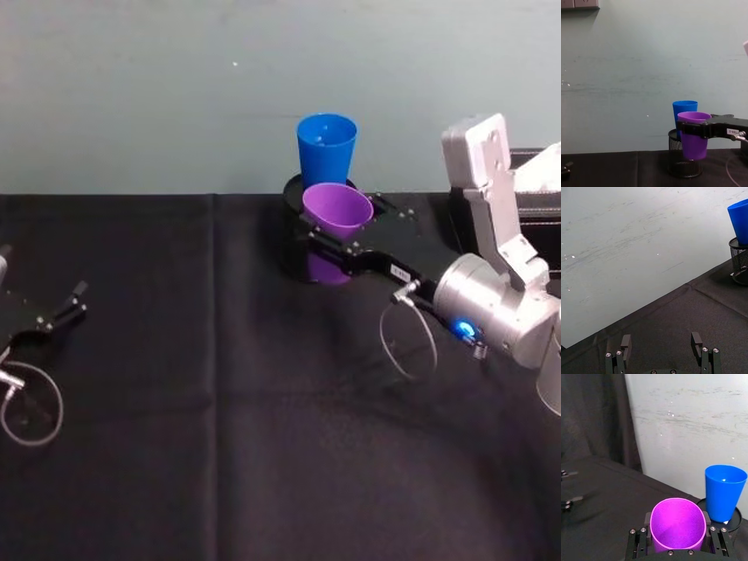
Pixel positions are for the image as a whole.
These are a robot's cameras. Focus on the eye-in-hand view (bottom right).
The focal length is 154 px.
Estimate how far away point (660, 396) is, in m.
0.764
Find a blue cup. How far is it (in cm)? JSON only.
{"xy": [724, 491], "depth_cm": 22.0}
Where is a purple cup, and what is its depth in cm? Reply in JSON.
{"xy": [677, 522], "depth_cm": 16.9}
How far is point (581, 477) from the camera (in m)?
0.591
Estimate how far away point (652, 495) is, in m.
0.482
